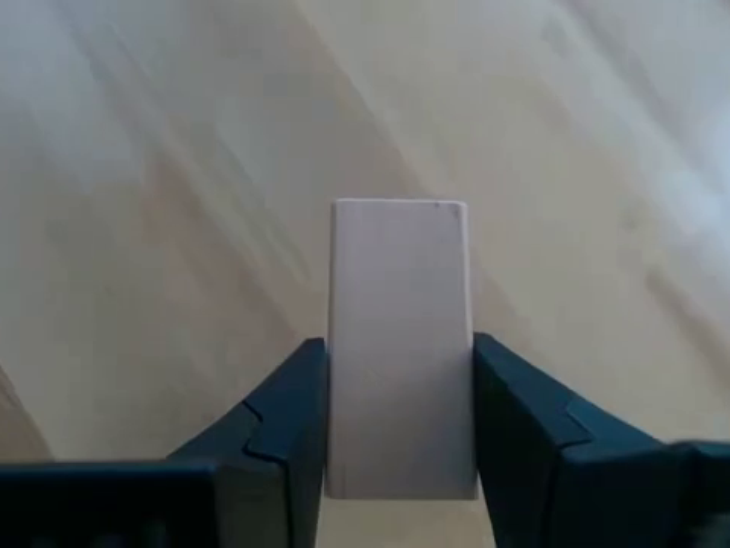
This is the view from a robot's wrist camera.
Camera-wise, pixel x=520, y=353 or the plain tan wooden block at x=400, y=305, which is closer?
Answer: The plain tan wooden block at x=400, y=305 sits closer.
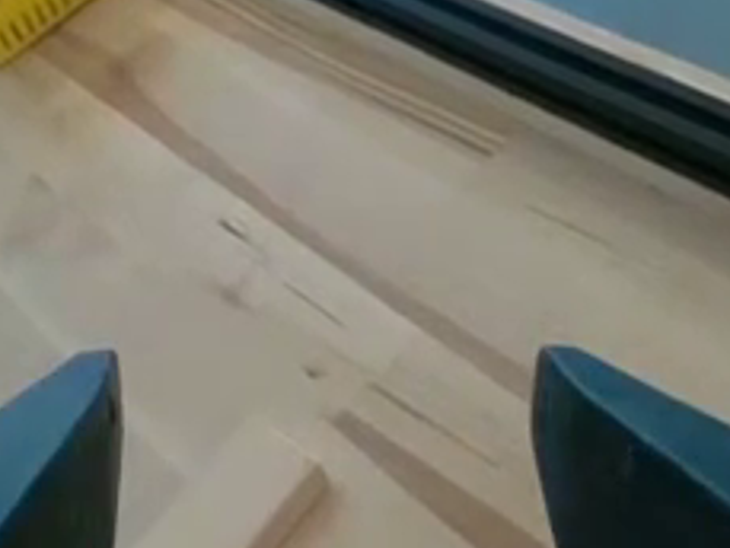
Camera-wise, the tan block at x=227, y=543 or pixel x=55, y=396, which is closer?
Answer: Pixel x=55, y=396 sits closer.
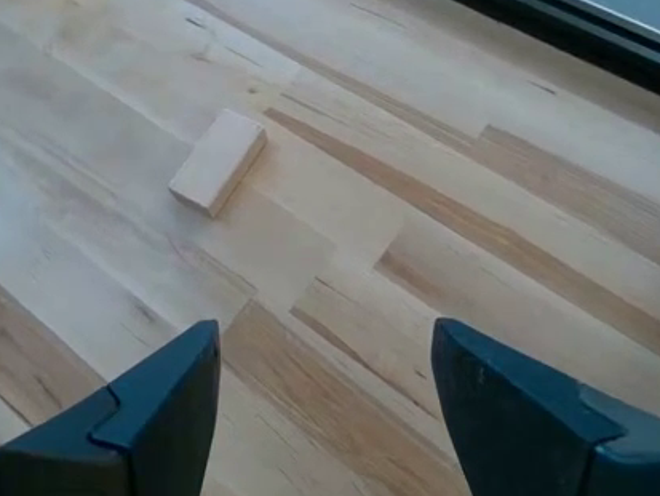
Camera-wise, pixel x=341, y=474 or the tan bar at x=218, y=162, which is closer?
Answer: Pixel x=341, y=474 sits closer.
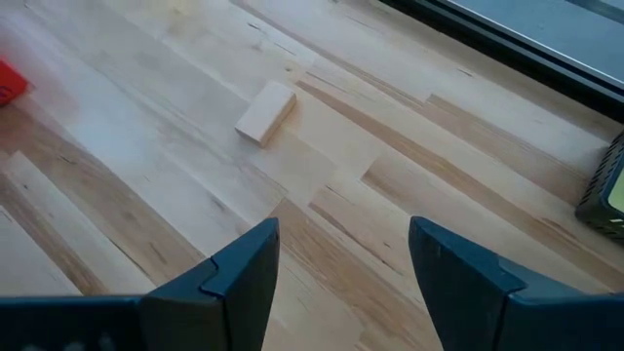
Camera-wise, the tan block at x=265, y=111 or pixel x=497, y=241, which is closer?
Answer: Pixel x=497, y=241 sits closer.
